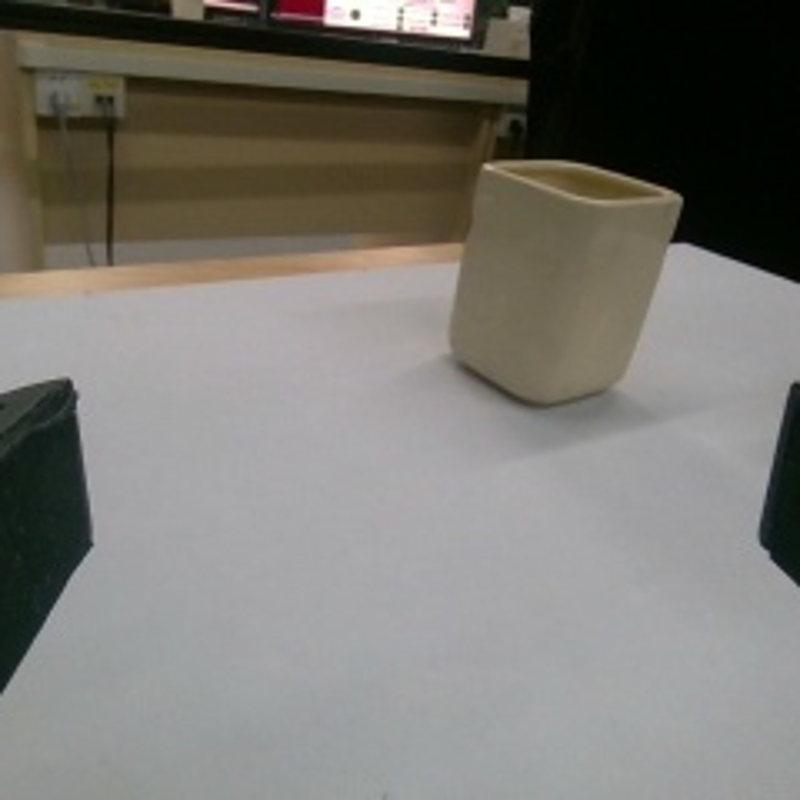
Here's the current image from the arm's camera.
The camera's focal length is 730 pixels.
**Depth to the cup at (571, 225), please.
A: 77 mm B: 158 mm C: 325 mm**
C

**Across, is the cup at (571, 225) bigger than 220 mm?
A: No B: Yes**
A

